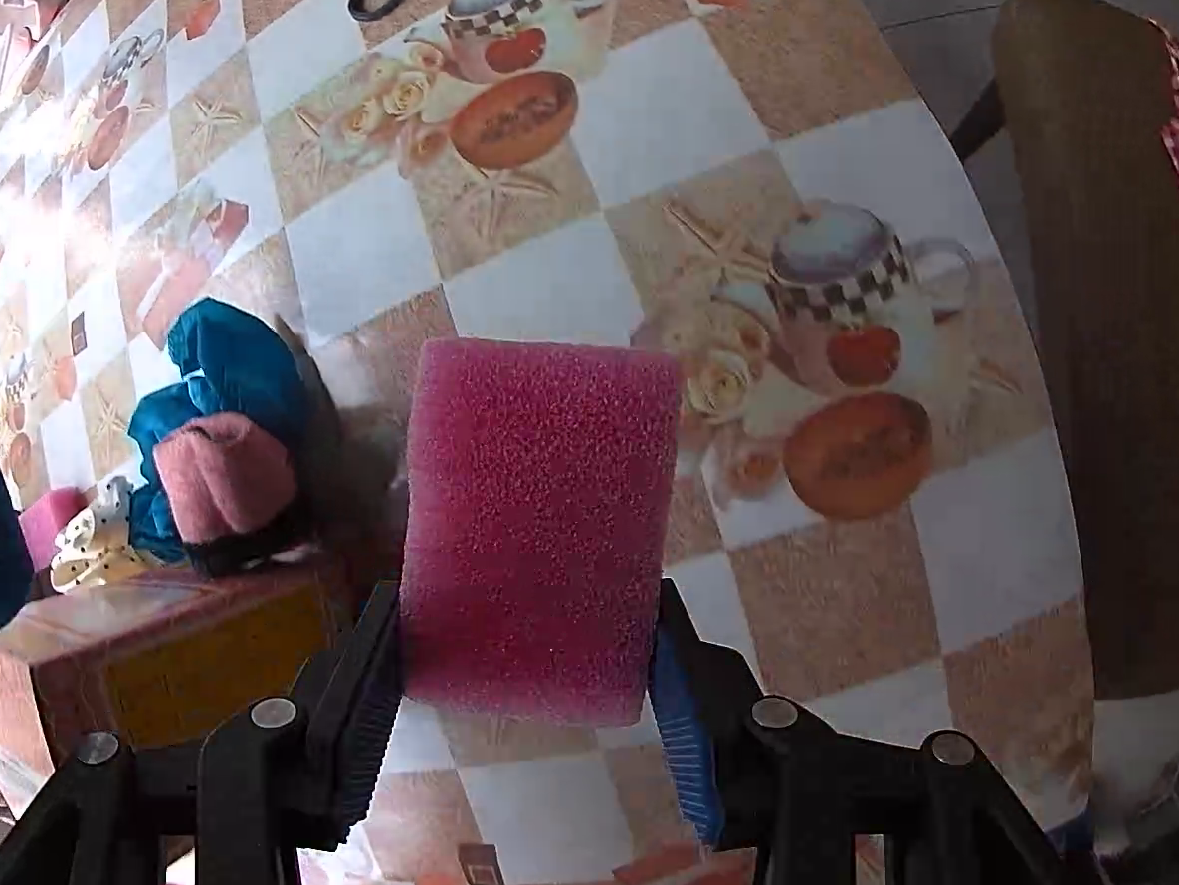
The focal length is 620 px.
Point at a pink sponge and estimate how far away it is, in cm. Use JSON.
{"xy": [539, 525], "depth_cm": 10.3}
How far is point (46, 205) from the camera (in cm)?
33.5
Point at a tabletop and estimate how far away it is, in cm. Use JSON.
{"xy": [619, 107], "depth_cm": 20.2}
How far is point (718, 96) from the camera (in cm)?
18.9
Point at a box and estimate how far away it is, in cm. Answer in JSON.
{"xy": [171, 644], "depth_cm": 15.6}
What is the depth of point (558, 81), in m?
0.209
